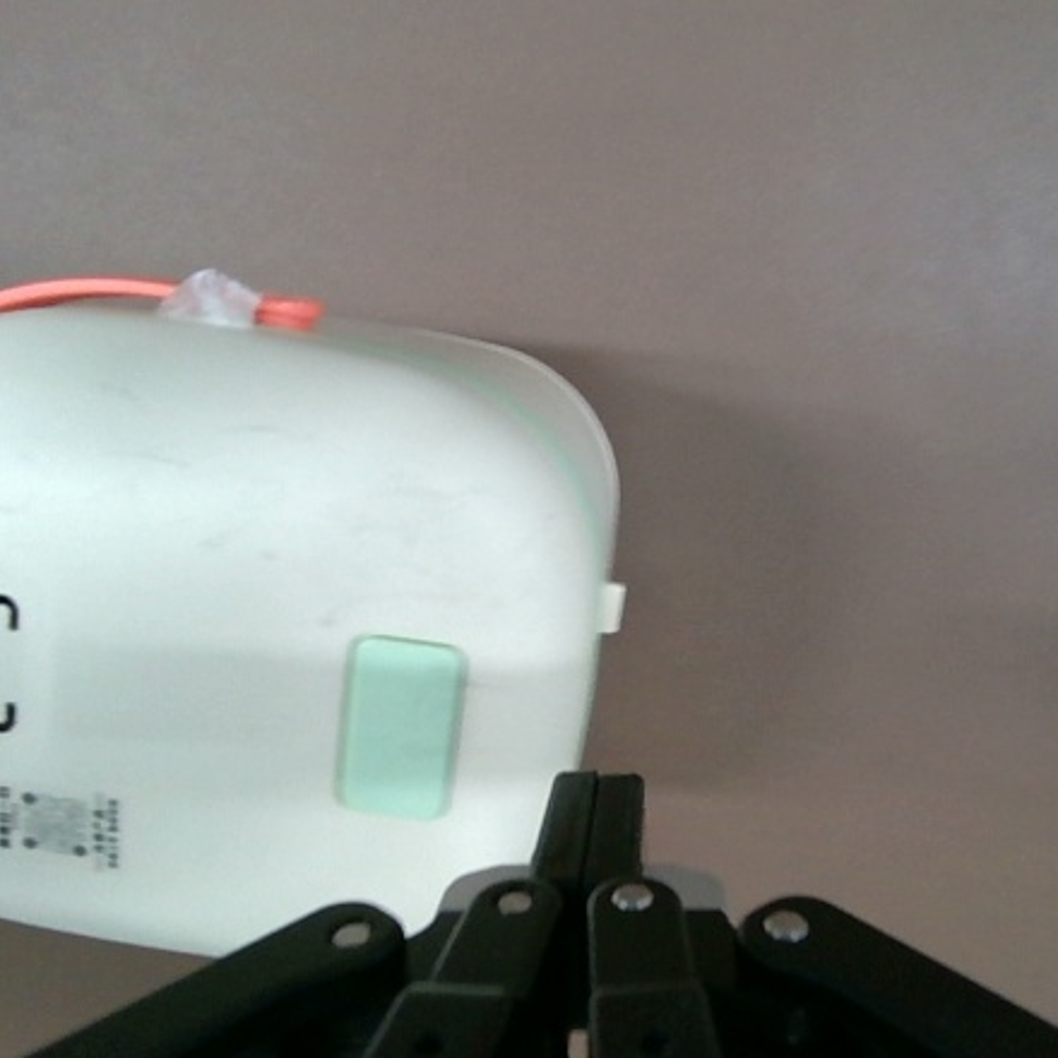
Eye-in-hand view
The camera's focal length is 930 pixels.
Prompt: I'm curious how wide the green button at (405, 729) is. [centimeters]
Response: 2.6 centimeters

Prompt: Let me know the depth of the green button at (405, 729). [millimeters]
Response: 209 millimeters

